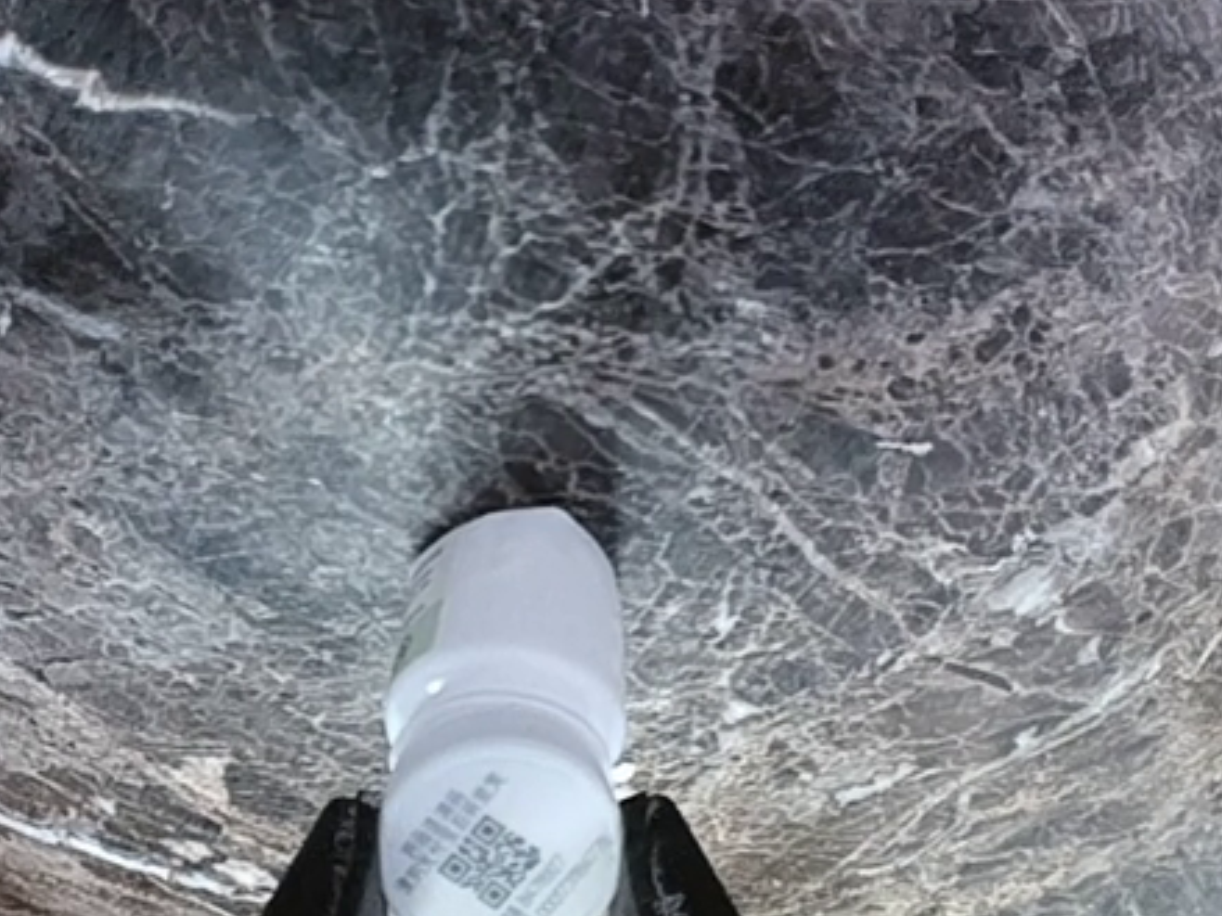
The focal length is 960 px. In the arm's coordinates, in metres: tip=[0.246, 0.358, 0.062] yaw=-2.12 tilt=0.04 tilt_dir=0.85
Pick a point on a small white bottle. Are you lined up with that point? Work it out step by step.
Small white bottle: at (505, 708)
Where the gripper would land: (497, 840)
Offset right in the image ≈ 0.000 m
Offset up in the image ≈ 0.014 m
Image right, in the arm's axes = (cos(yaw), sin(yaw)) = (cos(-2.12), sin(-2.12)) = (-0.522, -0.853)
Image up, in the arm's axes = (-sin(yaw), cos(yaw)) = (0.853, -0.522)
Move = offset right * image right + offset up * image up = 0.000 * (-0.522, -0.853) + 0.014 * (0.853, -0.522) = (0.012, -0.007) m
Goal = tip + move = (0.246, 0.358) + (0.012, -0.007) = (0.258, 0.351) m
Distance to move = sqrt(0.012^2 + (-0.007)^2) = 0.014 m
Lined up (within 0.02 m)? 0.014 < 0.02, so yes
